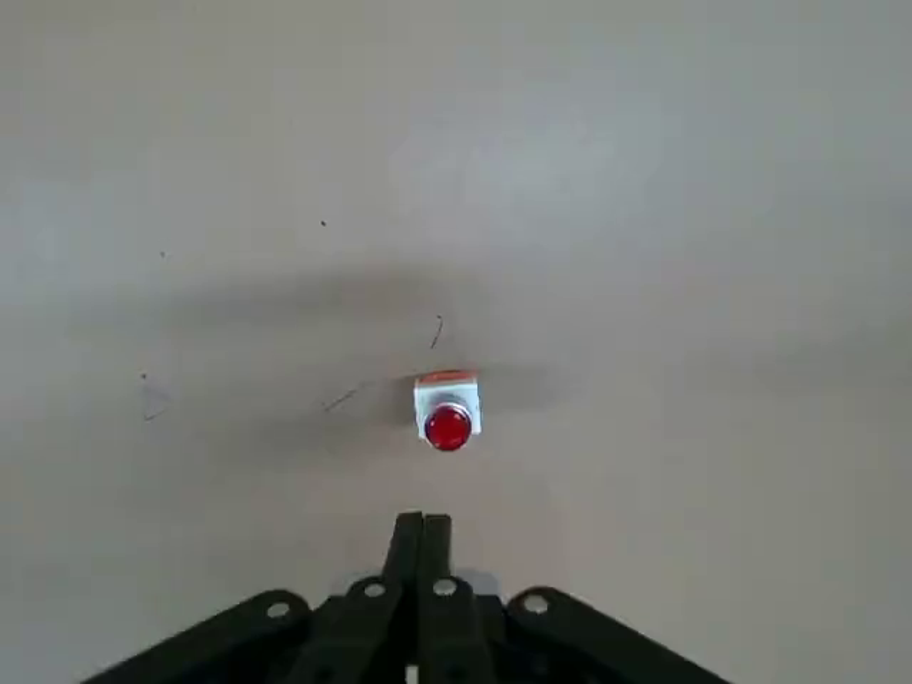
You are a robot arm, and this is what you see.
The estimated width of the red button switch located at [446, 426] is 2.4 centimetres.
